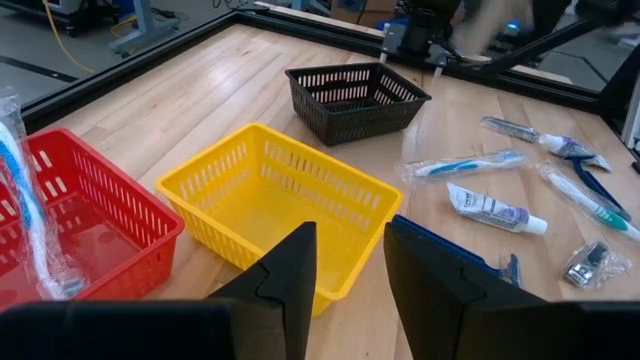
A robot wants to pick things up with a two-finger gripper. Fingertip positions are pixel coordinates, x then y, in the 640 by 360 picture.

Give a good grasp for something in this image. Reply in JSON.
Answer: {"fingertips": [[466, 152], [495, 179]]}

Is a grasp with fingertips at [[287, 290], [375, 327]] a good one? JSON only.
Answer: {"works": true}

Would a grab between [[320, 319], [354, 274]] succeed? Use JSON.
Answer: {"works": false, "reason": "finger_hits_object"}

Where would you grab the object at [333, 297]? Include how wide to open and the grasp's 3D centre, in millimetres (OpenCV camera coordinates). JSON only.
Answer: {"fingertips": [[334, 273], [369, 301]], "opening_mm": 30, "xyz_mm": [20, 71, 221]}

